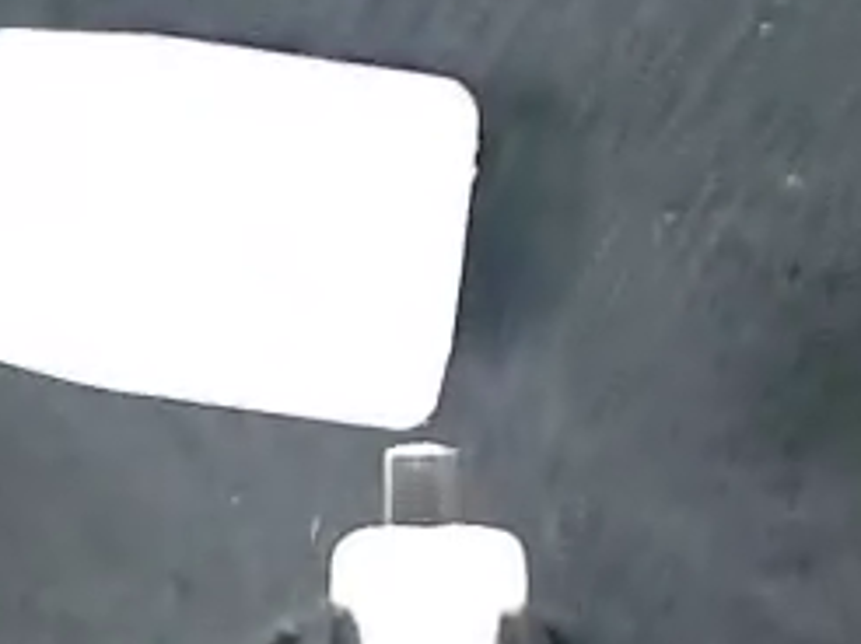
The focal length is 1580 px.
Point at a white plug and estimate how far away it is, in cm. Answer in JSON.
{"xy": [152, 215], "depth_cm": 14.0}
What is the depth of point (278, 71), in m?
0.145
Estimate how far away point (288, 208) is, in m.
0.139
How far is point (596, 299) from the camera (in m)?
0.162
